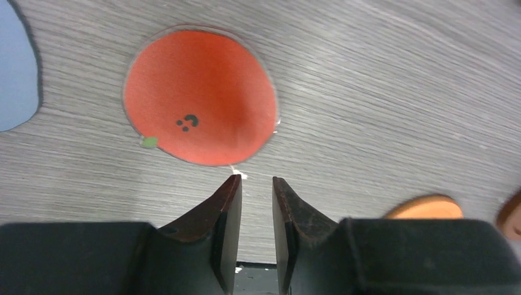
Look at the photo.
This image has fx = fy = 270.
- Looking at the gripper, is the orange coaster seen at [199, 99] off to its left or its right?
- The orange coaster seen at [199, 99]? left.
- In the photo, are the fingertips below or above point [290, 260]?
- The fingertips appear above point [290, 260] in the photo.
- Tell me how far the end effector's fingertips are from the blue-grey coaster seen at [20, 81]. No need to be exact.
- Distance is 5in.
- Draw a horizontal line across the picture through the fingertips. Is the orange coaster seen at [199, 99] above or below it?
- In the picture, the orange coaster seen at [199, 99] is above the fingertips.
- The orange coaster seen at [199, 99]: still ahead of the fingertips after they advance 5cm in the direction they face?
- No
